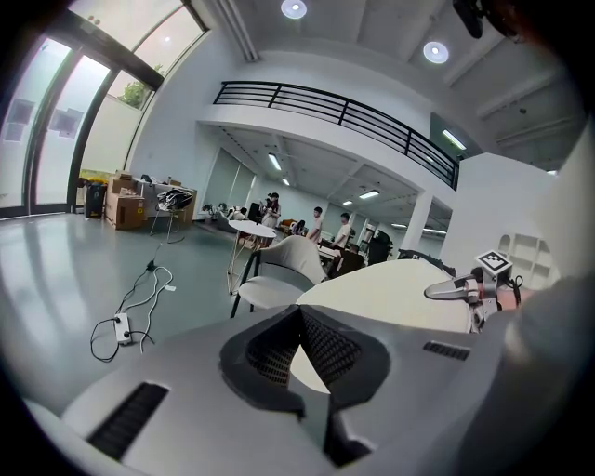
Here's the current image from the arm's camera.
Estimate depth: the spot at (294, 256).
107cm
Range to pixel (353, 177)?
346cm
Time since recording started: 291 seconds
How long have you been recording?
I have been recording for 291 seconds.
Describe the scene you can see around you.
I'm in a bright, open indoor space with white walls, a smooth grey-green floor and an upper level edged by a dark railing. There is a pale chair near a light-coloured table in front of me, with a power strip and cables on the floor to the left. Farther back are a few people, cluttered tables and cardboard boxes near large glass doors.
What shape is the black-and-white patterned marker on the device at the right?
The marker is square.
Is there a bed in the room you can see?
No, I can't see a bed here.
